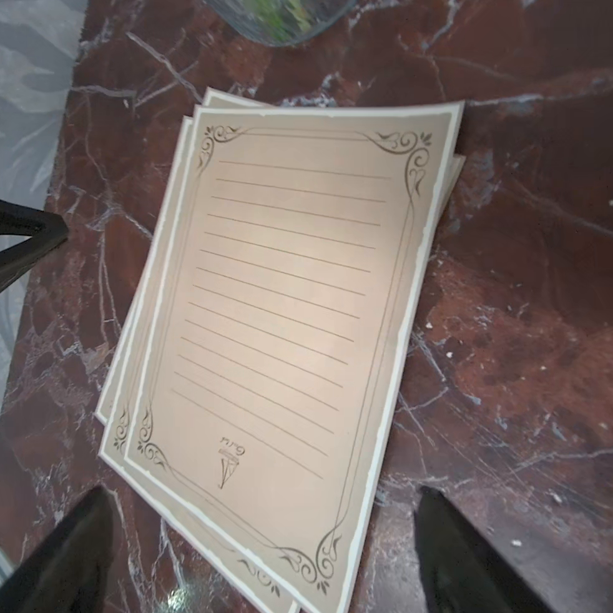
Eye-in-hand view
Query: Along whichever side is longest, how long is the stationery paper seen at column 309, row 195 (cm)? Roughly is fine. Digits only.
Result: 25
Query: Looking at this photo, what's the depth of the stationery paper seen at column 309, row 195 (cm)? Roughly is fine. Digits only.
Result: 25
